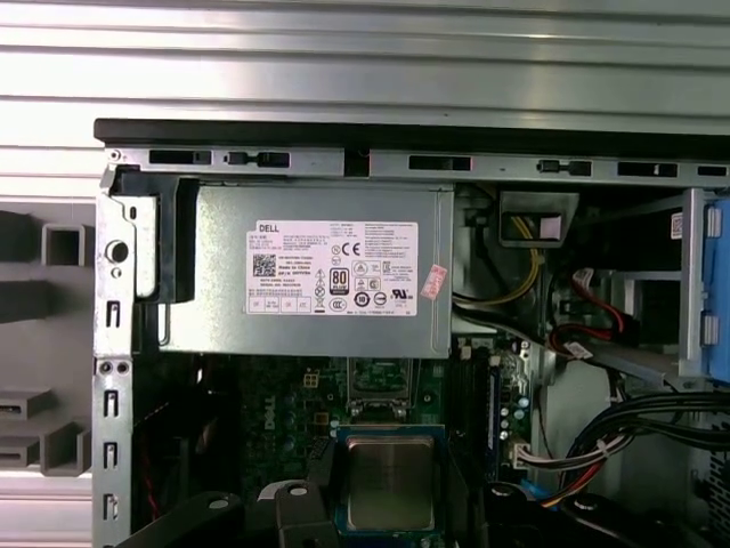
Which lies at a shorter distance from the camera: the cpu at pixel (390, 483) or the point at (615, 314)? the cpu at pixel (390, 483)
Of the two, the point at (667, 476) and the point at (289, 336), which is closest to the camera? the point at (289, 336)
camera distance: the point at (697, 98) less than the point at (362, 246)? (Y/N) N
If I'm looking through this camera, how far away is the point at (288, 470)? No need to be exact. 35 cm
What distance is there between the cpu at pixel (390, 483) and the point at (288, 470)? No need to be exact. 23 cm
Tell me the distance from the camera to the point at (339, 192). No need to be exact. 20 cm
